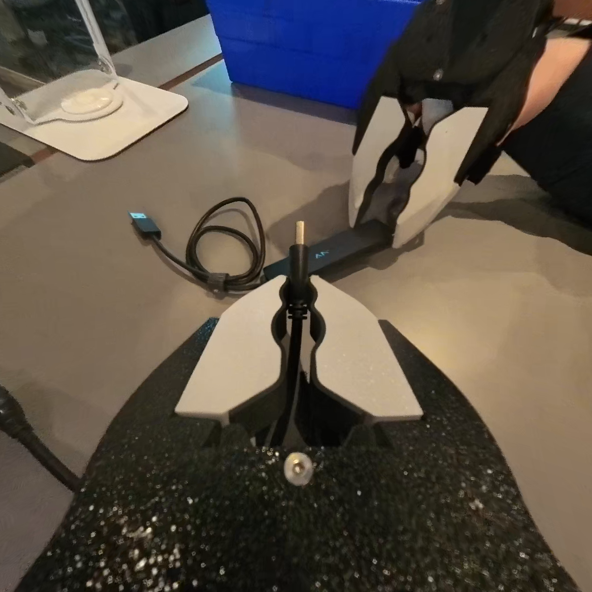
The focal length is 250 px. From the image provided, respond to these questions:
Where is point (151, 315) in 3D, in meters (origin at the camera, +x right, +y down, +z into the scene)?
(-0.110, 0.015, 0.190)

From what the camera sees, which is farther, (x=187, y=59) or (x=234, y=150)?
(x=187, y=59)

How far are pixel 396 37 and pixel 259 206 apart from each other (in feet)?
0.743

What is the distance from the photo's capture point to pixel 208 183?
10.43 inches

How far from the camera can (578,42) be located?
0.537 ft

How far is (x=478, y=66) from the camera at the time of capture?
0.141 m

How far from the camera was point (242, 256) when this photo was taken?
21.7 cm

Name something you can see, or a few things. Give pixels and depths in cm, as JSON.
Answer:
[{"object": "USB plug", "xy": [298, 256], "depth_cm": 11.6}]

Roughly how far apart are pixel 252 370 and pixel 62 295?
0.213 meters

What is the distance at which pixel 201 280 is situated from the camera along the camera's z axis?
0.202 meters

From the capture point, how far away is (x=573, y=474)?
140mm

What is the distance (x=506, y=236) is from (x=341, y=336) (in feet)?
0.773

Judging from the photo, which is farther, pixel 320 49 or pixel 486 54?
pixel 320 49

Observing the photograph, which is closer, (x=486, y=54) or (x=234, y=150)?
(x=486, y=54)

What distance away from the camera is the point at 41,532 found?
0.422 ft

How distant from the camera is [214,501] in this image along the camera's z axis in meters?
0.045

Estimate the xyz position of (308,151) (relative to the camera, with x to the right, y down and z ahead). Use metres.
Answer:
(0.015, -0.170, 0.292)

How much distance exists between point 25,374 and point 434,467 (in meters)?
0.242
